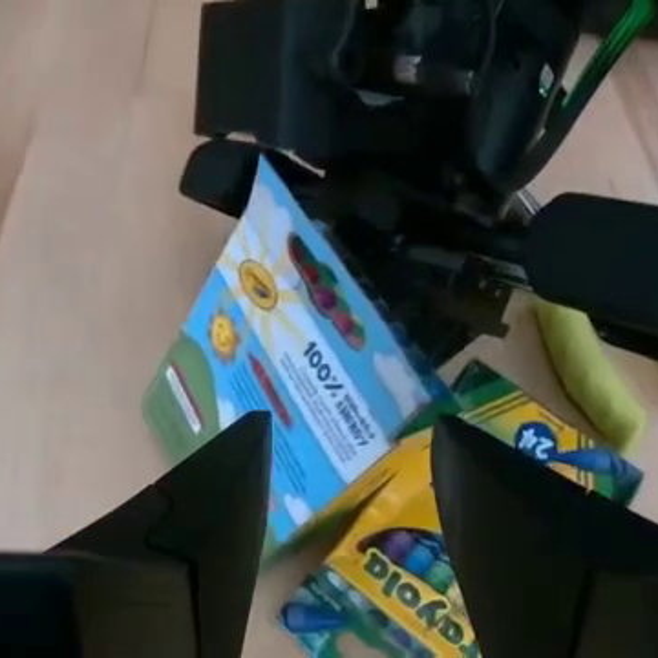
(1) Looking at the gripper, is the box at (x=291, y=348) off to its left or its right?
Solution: left
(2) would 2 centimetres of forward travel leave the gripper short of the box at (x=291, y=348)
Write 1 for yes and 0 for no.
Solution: 1
